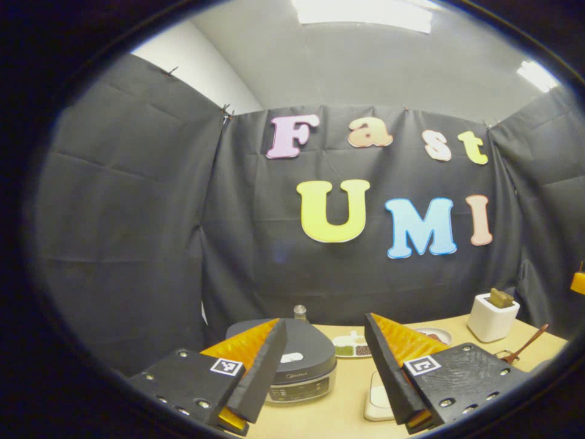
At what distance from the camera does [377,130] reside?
2.911 ft

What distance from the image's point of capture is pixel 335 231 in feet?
2.716

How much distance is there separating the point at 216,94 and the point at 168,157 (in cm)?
124.5

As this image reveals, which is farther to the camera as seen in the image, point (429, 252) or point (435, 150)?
point (435, 150)

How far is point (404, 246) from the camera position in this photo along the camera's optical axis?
2.430 ft

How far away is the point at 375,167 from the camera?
846mm

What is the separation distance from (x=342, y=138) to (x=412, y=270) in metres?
0.826

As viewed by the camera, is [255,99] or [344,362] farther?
[255,99]

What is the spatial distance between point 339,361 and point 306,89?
280.1 centimetres

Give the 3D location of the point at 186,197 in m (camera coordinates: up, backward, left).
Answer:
(0.123, -0.893, 0.549)

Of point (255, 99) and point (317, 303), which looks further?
point (255, 99)

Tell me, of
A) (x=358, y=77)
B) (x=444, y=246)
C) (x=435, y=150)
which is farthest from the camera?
(x=358, y=77)

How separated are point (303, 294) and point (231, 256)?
0.403m

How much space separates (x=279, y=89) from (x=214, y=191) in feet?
6.527

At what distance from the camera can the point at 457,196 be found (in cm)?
70.9

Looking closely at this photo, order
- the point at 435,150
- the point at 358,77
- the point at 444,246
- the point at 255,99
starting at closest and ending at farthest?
1. the point at 444,246
2. the point at 435,150
3. the point at 358,77
4. the point at 255,99

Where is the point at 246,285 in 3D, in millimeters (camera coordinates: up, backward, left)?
(-363, -889, 235)

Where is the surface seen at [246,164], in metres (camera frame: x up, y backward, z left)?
(0.342, -1.020, 0.262)

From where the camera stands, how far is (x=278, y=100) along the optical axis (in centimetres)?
218.5

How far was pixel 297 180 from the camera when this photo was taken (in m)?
0.926

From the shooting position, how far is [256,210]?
944 mm

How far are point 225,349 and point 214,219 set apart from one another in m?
0.977

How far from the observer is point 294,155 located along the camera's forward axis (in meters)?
0.963
